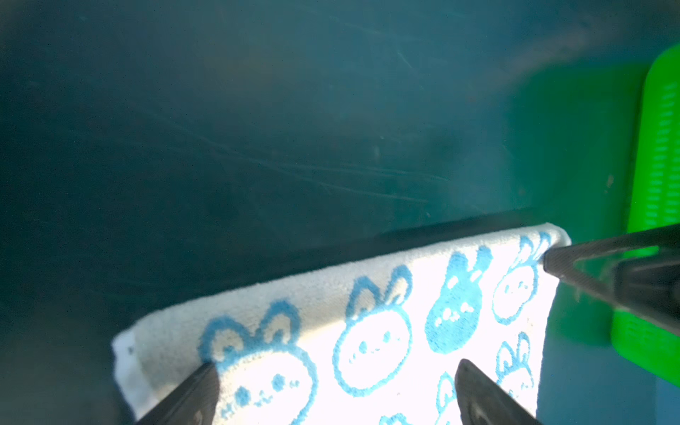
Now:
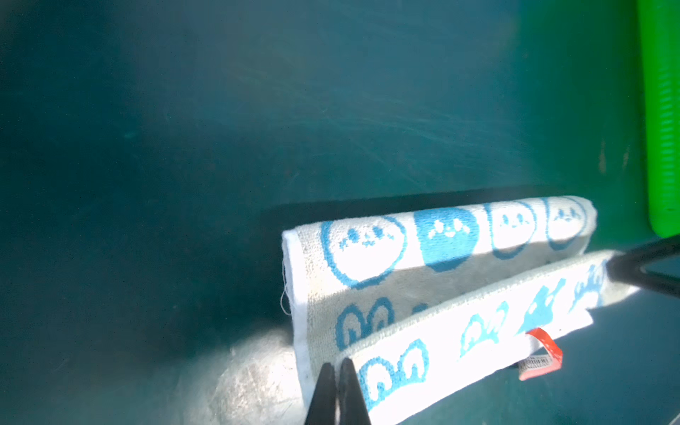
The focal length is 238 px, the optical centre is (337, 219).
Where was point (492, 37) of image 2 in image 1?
[478, 184]
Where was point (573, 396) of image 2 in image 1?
out of view
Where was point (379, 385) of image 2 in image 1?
out of view
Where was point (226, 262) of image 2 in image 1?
out of view
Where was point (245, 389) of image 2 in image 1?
out of view
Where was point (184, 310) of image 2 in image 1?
out of view
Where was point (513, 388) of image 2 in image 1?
out of view
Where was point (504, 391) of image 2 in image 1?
out of view
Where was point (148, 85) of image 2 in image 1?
out of view
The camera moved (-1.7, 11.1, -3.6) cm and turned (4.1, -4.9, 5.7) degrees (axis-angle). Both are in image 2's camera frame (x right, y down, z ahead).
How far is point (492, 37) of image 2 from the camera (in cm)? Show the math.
Same point in image 1: (478, 184)
Lens distortion: small, but non-square pixels can throw off triangulation
Estimated depth ≈ 18.2 cm
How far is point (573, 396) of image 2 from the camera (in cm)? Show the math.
Same point in image 1: out of view, so can't triangulate
Estimated depth ≈ 23.0 cm
